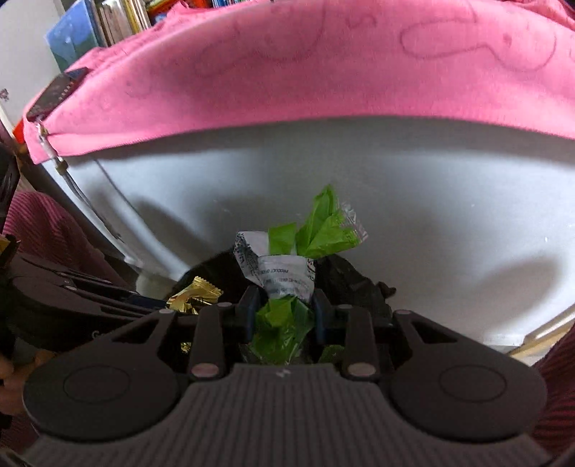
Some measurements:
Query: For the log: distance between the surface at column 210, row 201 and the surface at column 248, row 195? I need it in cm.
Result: That's roughly 7.4 centimeters.
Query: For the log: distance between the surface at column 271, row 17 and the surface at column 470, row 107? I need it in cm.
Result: That's roughly 12.7 centimeters.
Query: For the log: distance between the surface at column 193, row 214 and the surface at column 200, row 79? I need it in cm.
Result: That's roughly 28.6 centimeters.
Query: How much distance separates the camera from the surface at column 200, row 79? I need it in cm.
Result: Somewhere near 16.7 centimeters.
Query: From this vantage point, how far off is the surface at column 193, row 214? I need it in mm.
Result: Looks like 425 millimeters.
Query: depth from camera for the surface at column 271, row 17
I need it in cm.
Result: That's 12.1 centimeters.
